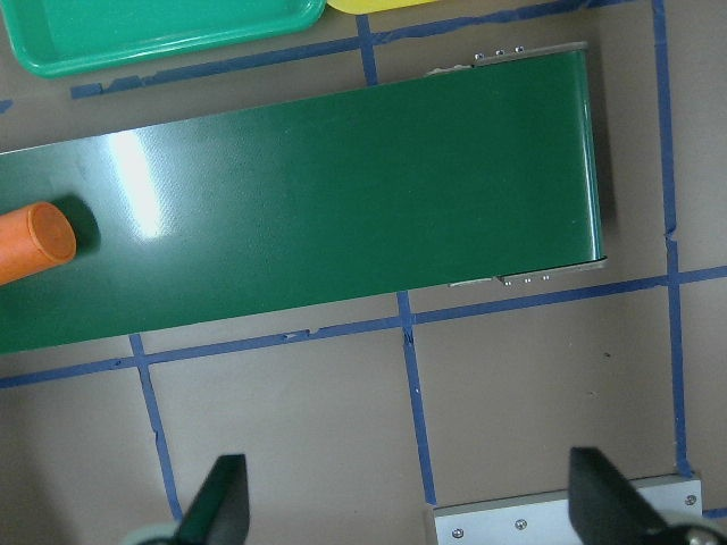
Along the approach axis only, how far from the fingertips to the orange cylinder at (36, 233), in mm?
I'd say 212 millimeters.
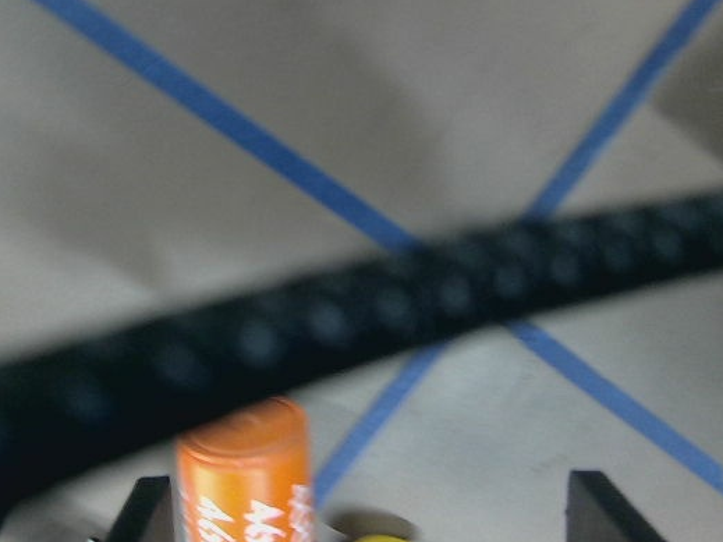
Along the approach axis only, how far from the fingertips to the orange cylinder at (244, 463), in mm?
I'd say 55 millimeters.
